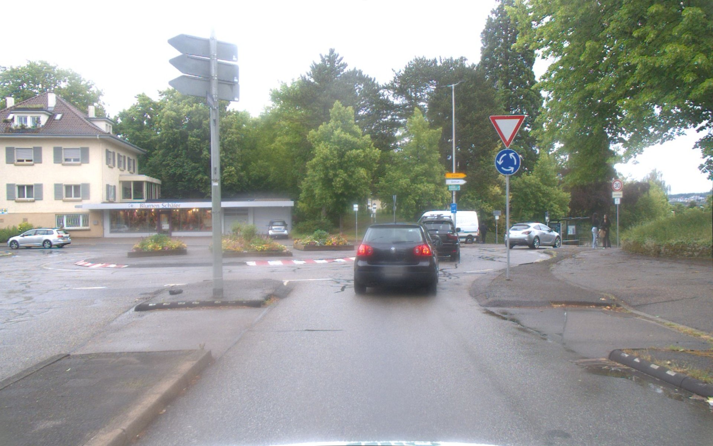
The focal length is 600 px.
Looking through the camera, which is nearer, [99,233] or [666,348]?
[666,348]

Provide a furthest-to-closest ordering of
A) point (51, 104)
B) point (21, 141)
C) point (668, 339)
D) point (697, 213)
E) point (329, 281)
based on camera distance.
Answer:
point (51, 104)
point (21, 141)
point (697, 213)
point (329, 281)
point (668, 339)

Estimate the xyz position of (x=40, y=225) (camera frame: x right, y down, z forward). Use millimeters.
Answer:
(-29399, 482, 54726)

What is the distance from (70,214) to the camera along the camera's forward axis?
5495 cm

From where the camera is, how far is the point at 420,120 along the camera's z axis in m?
53.1

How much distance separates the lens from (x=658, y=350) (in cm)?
668

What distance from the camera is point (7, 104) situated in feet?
193

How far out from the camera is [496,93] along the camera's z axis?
6123 centimetres

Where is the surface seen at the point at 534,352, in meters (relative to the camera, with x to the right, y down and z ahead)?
(2.03, 1.49, 7.06)

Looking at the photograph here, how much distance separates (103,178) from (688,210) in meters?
48.5

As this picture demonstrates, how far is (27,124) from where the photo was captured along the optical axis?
5866 cm

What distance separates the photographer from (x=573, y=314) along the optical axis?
31.9 ft

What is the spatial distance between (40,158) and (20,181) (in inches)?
106

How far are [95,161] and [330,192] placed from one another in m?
23.4

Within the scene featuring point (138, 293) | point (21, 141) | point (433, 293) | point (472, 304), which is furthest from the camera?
point (21, 141)

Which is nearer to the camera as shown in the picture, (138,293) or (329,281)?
(138,293)

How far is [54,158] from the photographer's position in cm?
5483

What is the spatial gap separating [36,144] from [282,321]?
178 feet

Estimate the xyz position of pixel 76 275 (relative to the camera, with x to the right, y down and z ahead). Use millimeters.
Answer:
(-9198, 1721, 19279)

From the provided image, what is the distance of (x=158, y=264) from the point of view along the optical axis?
22.3m

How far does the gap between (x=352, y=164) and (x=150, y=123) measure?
36.4 metres

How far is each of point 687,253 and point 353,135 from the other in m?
33.2
